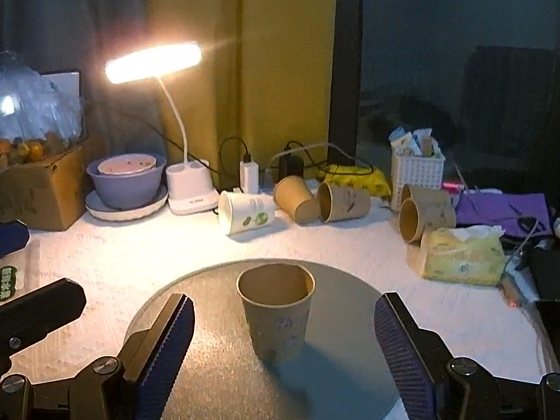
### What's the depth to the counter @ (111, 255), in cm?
Its depth is about 49.5 cm.

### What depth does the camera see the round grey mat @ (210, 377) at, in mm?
Roughly 300 mm.

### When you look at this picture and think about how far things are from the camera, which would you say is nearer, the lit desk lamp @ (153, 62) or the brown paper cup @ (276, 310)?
The brown paper cup.

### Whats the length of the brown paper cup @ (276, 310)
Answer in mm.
About 95 mm, I think.

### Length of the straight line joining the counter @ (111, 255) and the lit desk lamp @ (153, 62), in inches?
12.3 in

